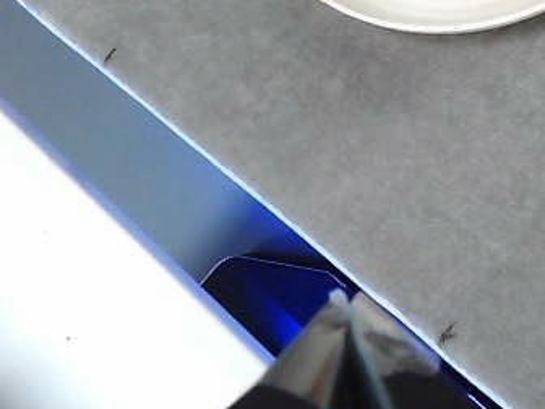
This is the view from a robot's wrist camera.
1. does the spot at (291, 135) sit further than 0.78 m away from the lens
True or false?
False
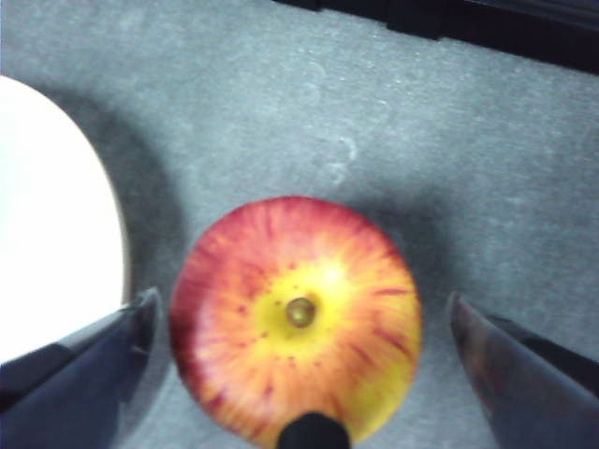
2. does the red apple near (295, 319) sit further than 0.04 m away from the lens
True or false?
True
